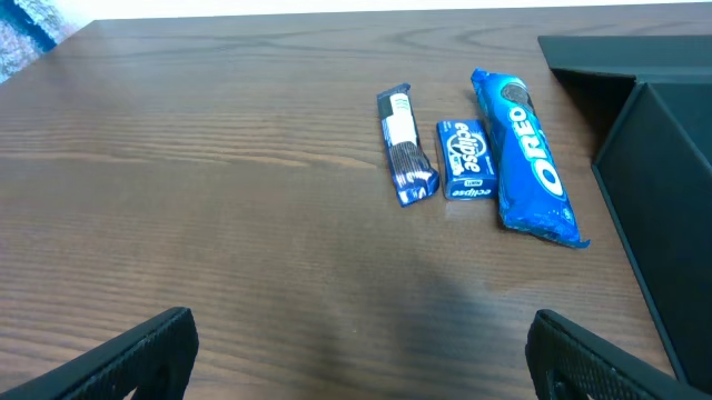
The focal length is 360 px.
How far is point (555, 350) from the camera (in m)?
0.082
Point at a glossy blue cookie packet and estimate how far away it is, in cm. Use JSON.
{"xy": [535, 205], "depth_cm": 23.3}
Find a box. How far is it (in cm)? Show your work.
Location: (468, 172)
Edge pixels: (439, 160), (492, 158)
Size in pixels = √((492 - 439)² + (160 - 158)²) = 53 px
Real size ≈ 4.0 cm
Depth = focal length · real size / size in pixels = 360 · 4.0 / 53 = 27.2 cm
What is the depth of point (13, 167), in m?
0.356
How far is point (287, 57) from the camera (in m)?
0.467
